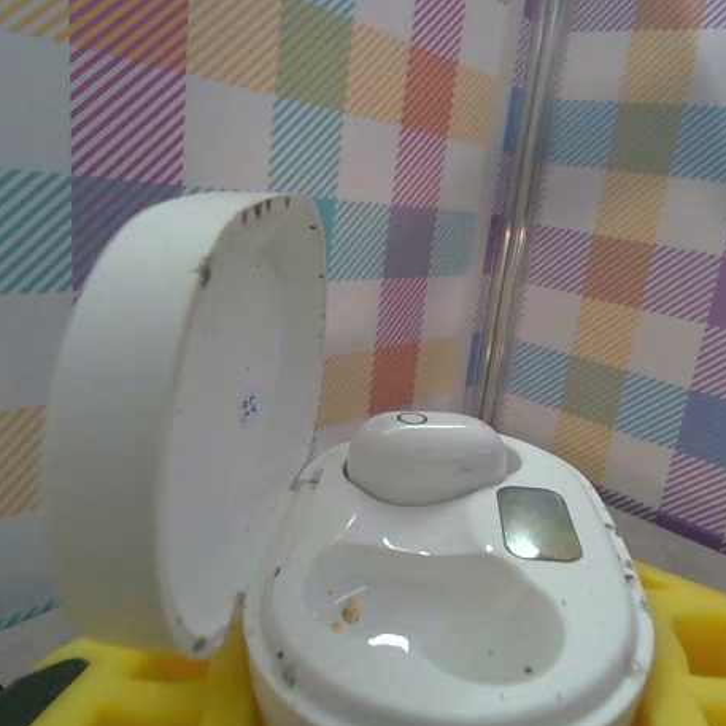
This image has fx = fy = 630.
Suppose you trimmed away the left half of the picture. Would most of the lid remain? no
Which way should a virtual pan shift the view, left or right, so that the lid drifts toward the centre? left
If someone said the lid is nearer the camera than the white earbud @ (409, 458), would they be wrong or right? right
If the two objects were actually the same size, which would look smaller in the image, the lid or the white earbud @ (409, 458)? the white earbud
